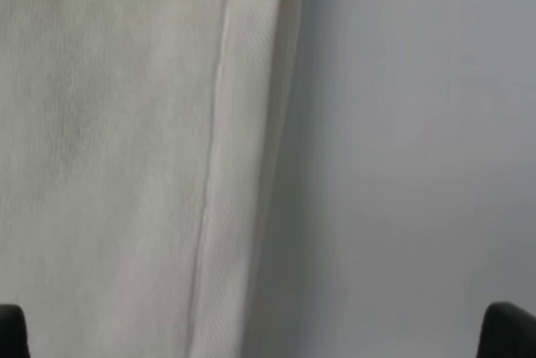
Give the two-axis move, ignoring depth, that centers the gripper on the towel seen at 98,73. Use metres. left: 0.047 / up: 0.027
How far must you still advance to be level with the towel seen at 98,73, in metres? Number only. 0.108
